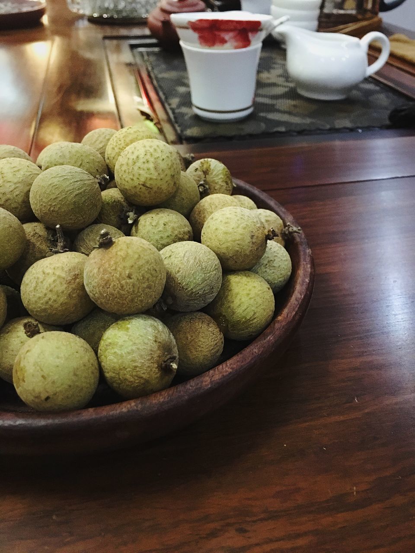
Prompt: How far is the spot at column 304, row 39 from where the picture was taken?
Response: Roughly 73.1 cm.

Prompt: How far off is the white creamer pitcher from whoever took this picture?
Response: Its depth is about 71.4 cm.

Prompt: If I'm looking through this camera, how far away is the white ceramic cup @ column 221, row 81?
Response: I'd say 66.2 cm.

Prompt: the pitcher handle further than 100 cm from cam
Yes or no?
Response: no

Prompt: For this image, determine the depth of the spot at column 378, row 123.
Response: I'd estimate 68.5 cm.

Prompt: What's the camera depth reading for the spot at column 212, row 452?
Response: Its depth is about 39.2 cm.

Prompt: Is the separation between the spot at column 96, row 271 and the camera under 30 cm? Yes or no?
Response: no

